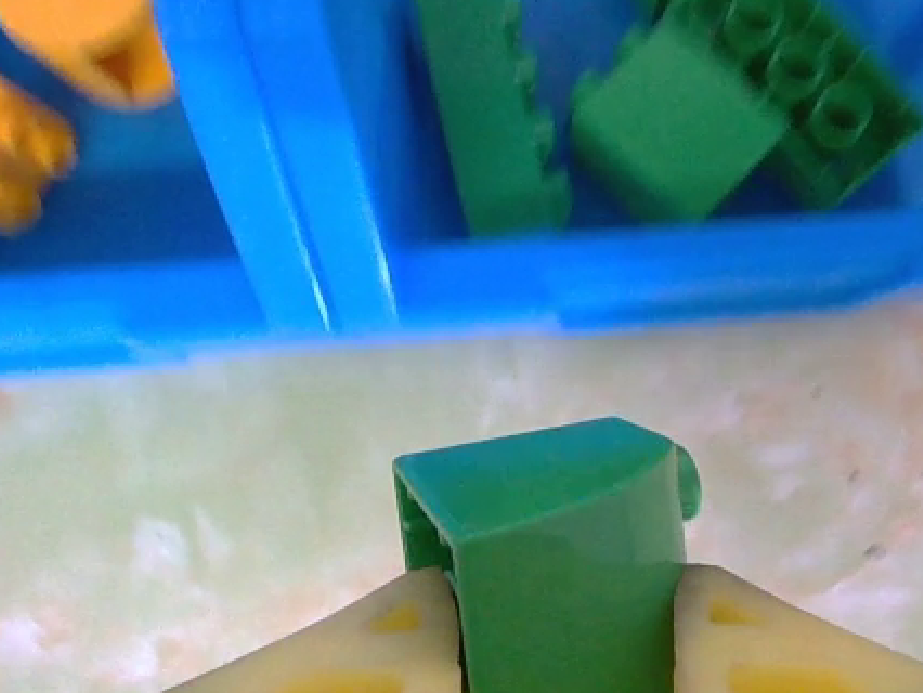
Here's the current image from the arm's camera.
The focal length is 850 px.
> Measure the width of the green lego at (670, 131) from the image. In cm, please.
3.8 centimeters
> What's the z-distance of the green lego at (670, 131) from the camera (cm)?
19.1 centimeters
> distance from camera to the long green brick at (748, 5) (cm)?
20.7 centimeters
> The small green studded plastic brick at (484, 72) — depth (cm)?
19.4 centimeters
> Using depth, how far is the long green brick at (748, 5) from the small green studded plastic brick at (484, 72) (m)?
0.068 meters
